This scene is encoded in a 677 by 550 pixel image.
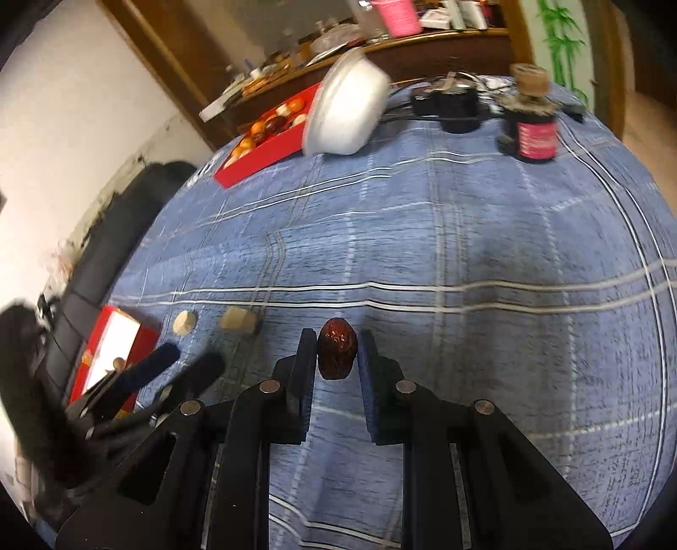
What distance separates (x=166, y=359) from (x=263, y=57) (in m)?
1.09

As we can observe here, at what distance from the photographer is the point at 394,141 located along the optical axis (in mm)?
274

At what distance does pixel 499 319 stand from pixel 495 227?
2.64 inches

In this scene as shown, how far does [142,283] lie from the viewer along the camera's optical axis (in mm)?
375

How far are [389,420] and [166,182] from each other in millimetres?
1447

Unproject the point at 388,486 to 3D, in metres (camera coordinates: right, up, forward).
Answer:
(0.027, -0.108, 0.100)

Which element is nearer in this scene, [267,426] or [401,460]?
[267,426]

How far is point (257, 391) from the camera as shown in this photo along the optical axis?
0.08 metres

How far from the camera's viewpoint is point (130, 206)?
977 millimetres

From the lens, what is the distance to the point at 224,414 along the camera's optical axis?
0.224 ft

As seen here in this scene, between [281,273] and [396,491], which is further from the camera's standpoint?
[281,273]

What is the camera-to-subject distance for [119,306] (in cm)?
38.9

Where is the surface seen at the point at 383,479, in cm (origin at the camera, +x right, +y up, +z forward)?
(2.5, -10.6, 10.3)

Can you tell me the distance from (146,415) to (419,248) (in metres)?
0.20

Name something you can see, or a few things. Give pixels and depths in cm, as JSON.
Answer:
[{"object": "blue plaid cloth", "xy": [466, 237], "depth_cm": 16.0}]

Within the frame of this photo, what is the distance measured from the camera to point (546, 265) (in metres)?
0.12

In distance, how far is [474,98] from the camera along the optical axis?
0.20 meters

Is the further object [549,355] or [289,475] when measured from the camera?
[289,475]
